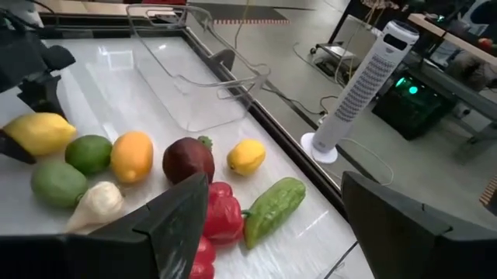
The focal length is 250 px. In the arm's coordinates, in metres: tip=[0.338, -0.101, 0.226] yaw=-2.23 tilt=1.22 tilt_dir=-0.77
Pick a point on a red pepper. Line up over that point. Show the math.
Red pepper: at (223, 227)
Going straight down, the gripper lands: below the picture
Gap right in the picture ~ 0.008 m
Gap up in the picture ~ 0.078 m
Picture right, in the arm's axes = (cos(yaw), sin(yaw)) = (cos(-2.23), sin(-2.23)) = (-0.612, -0.790)
Picture up, in the arm's axes = (-sin(yaw), cos(yaw)) = (0.790, -0.612)
Move = gap right * picture right + gap up * picture up = 0.008 * (-0.612, -0.790) + 0.078 * (0.790, -0.612) = (0.057, -0.054) m
Target = tip + move = (0.338, -0.101) + (0.057, -0.054) = (0.395, -0.155) m
Length of the move = sqrt(0.057**2 + (-0.054)**2) = 0.079 m
Lined up before the move (within 0.02 m)? 0.079 >= 0.02, so no
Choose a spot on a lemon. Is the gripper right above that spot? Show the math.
Lemon: at (40, 130)
Going straight down, the gripper lands: below the picture
Gap right in the picture ~ -0.222 m
Gap up in the picture ~ 0.157 m
Picture right, in the arm's axes = (cos(yaw), sin(yaw)) = (cos(-2.23), sin(-2.23)) = (-0.612, -0.790)
Picture up, in the arm's axes = (-sin(yaw), cos(yaw)) = (0.790, -0.612)
Move = gap right * picture right + gap up * picture up = -0.222 * (-0.612, -0.790) + 0.157 * (0.790, -0.612) = (0.260, 0.079) m
Target = tip + move = (0.338, -0.101) + (0.260, 0.079) = (0.598, -0.022) m
Length of the move = sqrt(0.260**2 + 0.079**2) = 0.272 m
Lined up (within 0.02 m)? 0.272 >= 0.02, so no
